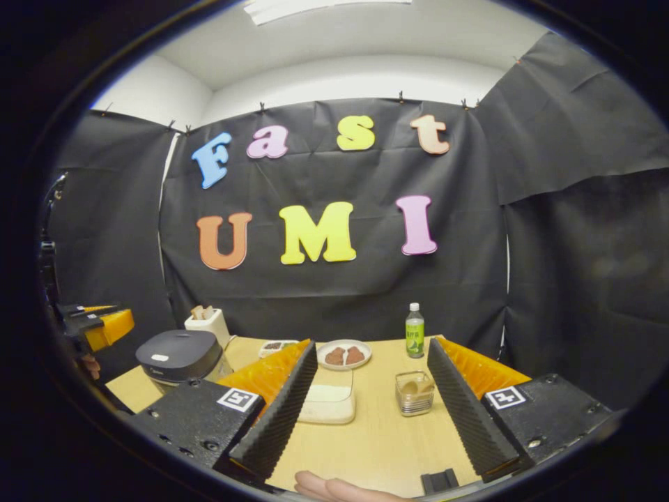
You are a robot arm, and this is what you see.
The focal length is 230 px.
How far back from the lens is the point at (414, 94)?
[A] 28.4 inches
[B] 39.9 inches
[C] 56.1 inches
B
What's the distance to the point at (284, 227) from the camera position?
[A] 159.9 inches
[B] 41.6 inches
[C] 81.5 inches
B
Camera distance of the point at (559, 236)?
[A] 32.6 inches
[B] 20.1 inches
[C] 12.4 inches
B
